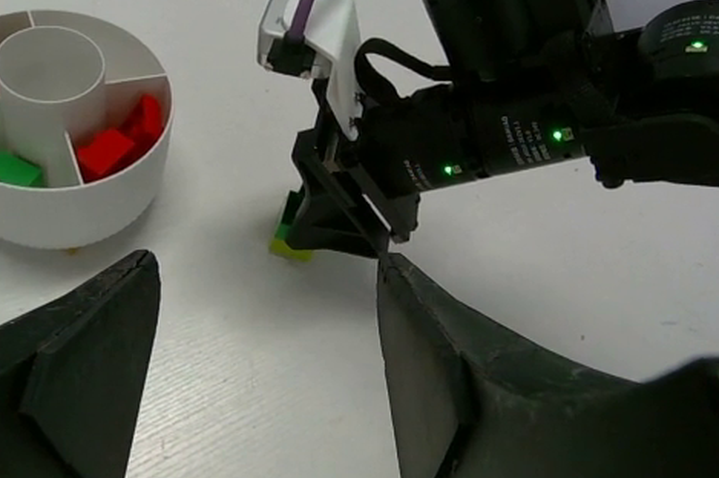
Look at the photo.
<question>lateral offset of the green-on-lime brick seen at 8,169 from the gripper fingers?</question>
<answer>Left by 16.8 cm.</answer>
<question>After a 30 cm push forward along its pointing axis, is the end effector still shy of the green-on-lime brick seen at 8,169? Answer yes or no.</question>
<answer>No.</answer>
